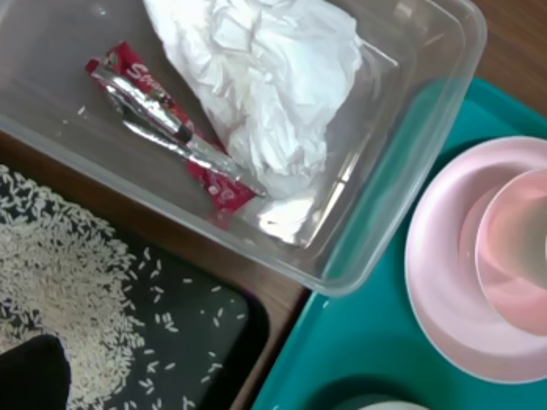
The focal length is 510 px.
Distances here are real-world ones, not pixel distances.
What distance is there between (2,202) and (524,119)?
37.8cm

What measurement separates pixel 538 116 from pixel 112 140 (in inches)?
12.44

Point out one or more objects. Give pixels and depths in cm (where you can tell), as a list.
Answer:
- pink plate [438, 262]: 37.4 cm
- crumpled white napkin [257, 58]: 31.8 cm
- red wrapper [162, 121]: 30.7 cm
- pale pink bowl [513, 279]

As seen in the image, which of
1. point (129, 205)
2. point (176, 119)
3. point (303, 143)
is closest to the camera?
point (176, 119)

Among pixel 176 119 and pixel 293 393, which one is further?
pixel 293 393

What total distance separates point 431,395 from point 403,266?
103 millimetres

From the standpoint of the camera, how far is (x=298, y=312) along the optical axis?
37.5 cm

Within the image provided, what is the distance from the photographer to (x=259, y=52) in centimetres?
31.9

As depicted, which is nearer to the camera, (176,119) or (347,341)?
(176,119)

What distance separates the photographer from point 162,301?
36.0cm

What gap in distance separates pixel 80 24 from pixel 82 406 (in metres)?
0.256

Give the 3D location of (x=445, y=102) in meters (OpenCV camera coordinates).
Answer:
(0.098, -0.058, 0.281)

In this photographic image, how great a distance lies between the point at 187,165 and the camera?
0.348 meters

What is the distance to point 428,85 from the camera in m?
0.345

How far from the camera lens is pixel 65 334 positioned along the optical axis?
0.353 m

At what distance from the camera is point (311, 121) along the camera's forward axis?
336 mm

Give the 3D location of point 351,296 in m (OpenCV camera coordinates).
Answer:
(0.059, 0.068, 0.377)

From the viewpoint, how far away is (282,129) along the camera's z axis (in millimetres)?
322
